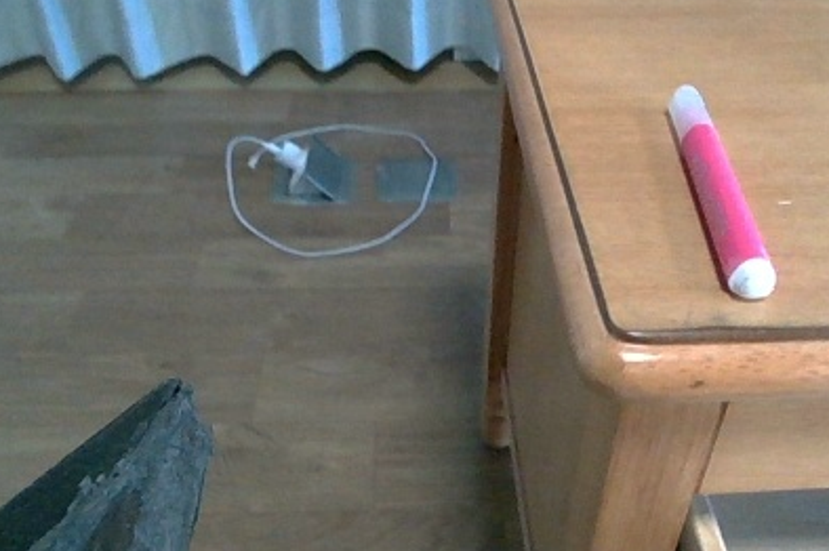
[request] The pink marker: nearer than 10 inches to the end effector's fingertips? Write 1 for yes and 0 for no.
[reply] 1
